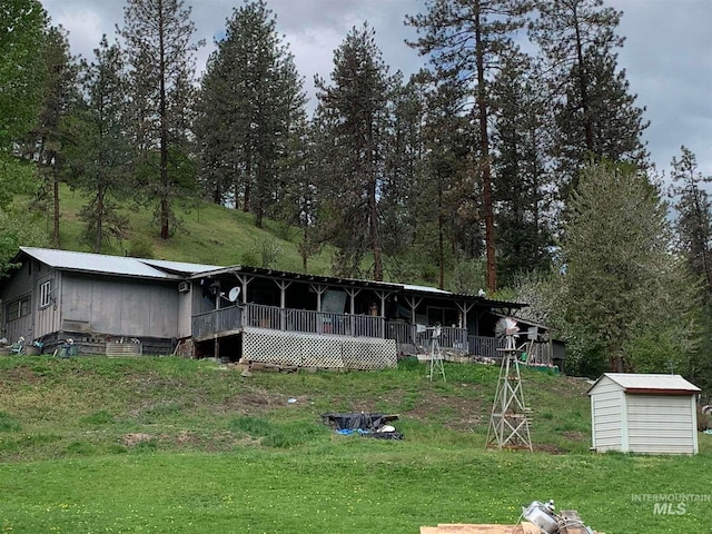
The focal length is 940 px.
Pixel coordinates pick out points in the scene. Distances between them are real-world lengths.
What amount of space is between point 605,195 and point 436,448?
1814cm

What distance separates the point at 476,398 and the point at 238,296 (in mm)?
9686

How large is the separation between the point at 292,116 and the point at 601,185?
4044 cm

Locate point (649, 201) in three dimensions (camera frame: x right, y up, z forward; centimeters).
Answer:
(1105, 245, 3531)

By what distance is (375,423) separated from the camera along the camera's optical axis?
23.4 m

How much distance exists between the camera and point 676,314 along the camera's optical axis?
34.7 meters

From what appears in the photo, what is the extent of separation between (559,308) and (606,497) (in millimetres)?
24353

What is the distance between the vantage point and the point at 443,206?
151 ft

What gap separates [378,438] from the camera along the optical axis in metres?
21.4

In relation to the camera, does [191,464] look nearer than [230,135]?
Yes

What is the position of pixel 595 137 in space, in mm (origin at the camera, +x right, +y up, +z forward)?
(12738, 6886, 49781)

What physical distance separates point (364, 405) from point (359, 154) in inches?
786

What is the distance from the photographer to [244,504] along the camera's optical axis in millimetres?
14172

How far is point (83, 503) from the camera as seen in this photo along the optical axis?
1433 centimetres

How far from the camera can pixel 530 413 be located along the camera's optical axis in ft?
86.5

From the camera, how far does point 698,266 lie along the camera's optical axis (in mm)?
60500

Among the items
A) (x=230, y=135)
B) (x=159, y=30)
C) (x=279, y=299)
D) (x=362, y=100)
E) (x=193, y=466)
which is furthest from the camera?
(x=230, y=135)

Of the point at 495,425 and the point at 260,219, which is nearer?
the point at 495,425

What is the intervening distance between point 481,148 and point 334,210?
769cm

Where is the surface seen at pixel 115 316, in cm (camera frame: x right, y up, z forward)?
(-858, -176, 3338)

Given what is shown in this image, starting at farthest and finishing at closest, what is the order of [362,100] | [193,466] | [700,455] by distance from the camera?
[362,100], [700,455], [193,466]

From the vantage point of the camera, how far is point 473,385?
31.1 m

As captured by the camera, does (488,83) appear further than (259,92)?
No
